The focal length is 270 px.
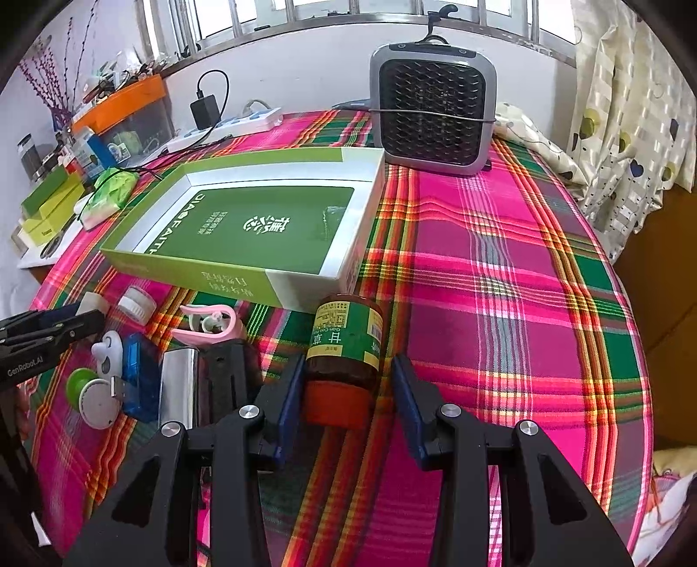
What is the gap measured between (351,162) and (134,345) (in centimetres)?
21.9

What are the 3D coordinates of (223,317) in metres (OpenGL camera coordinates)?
(-0.070, -0.014, -0.140)

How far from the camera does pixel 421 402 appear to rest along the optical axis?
3.17 inches

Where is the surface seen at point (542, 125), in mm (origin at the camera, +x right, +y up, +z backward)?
(484, 413, -431)

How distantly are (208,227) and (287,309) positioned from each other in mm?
128

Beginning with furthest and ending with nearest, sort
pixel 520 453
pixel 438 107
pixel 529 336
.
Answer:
pixel 438 107 > pixel 529 336 > pixel 520 453

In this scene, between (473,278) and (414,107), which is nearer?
(473,278)

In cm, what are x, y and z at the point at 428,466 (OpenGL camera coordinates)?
(2.4, -5.0, -6.3)

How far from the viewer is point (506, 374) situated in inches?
4.55

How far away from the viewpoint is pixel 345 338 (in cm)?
10.5

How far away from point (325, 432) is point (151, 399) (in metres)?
0.101

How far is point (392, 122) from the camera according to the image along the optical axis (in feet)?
0.680

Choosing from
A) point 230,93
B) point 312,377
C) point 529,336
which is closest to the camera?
point 312,377

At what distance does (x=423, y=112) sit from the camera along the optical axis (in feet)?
0.610

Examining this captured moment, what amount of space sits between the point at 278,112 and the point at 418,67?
33.8 centimetres

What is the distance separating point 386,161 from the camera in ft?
0.812

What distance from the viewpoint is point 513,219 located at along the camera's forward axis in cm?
19.0

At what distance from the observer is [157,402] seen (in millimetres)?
117

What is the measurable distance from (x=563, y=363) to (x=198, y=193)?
36.4cm

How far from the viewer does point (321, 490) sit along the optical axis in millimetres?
93

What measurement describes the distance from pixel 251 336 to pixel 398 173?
0.199 metres

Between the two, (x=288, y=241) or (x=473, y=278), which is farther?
(x=288, y=241)

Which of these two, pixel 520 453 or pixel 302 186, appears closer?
pixel 520 453
